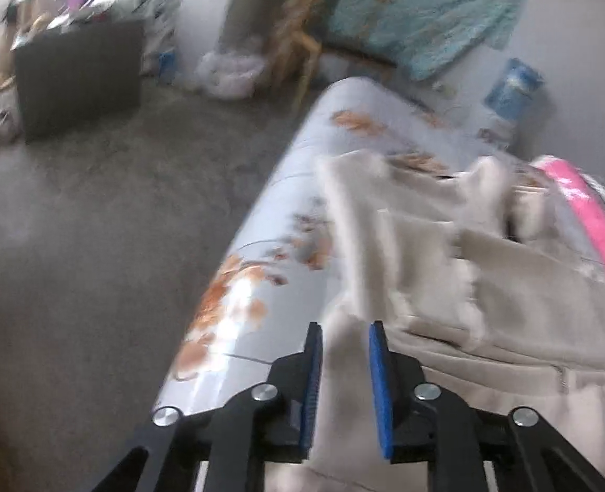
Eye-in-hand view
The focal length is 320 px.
Of the spot at (x=374, y=211) and the spot at (x=356, y=55), which sits deeper in the scene? Answer in a sentence. Answer: Measured from the camera, the farther of the spot at (x=374, y=211) and the spot at (x=356, y=55) is the spot at (x=356, y=55).
Of the spot at (x=238, y=75) and the spot at (x=491, y=373), which sits deeper in the scene? Answer in a sentence. Answer: Measured from the camera, the farther of the spot at (x=238, y=75) and the spot at (x=491, y=373) is the spot at (x=238, y=75).
Of the spot at (x=154, y=122) and the spot at (x=95, y=186), which sits deeper in the scene? Answer in a sentence. Answer: Measured from the camera, the farther of the spot at (x=154, y=122) and the spot at (x=95, y=186) is the spot at (x=154, y=122).
Can you tell how far the spot at (x=177, y=469) is from the camera, in inches? Answer in a sentence. Answer: From the lens, the spot at (x=177, y=469) is about 2.2 inches away.
